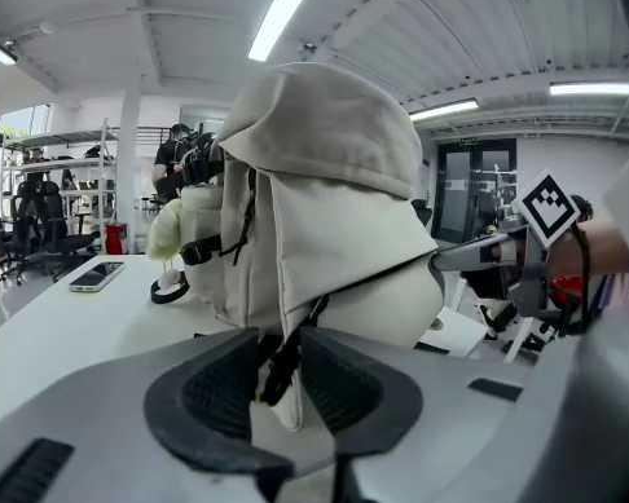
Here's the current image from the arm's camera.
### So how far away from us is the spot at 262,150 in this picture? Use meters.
Roughly 0.169 m.

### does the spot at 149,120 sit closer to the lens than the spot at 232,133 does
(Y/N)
N

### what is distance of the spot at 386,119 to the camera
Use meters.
Its depth is about 0.215 m.

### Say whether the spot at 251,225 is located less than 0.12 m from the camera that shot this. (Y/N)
N

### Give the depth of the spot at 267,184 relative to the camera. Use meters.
0.195 m, roughly.

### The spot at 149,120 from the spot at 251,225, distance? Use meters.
Just about 4.936 m.

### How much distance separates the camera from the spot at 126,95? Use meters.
Approximately 1.522 m.

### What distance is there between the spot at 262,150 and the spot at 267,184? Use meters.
That's roughly 0.037 m.

